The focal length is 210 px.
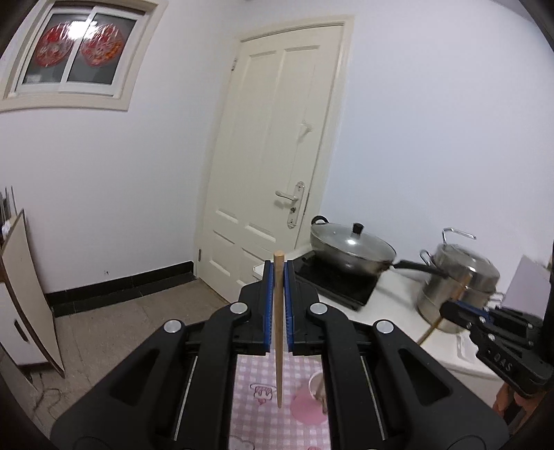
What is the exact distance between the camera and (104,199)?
3.343ft

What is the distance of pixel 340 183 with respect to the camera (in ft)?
3.180

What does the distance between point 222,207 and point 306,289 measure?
1.449 m

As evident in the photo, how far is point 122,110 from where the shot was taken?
0.936m

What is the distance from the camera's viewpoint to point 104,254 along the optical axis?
3.573 ft

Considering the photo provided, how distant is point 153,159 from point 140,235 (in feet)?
1.800

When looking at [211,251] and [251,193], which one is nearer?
[251,193]

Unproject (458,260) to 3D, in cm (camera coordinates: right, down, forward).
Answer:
(52.1, 13.6, 44.5)

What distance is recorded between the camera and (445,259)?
0.488 m

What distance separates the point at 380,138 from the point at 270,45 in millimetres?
997

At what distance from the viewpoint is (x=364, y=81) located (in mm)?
833

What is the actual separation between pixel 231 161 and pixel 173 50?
37.12 inches

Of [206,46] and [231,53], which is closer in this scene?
[206,46]

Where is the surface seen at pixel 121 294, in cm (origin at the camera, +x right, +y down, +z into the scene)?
(-116.4, 60.1, 118.2)

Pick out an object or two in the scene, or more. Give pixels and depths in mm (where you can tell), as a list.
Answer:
- single pale wooden chopstick [279, 332]
- pink checked tablecloth [249, 377]: 342 mm

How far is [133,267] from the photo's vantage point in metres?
1.307

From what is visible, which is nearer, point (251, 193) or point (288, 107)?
point (288, 107)

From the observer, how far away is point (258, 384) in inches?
13.01
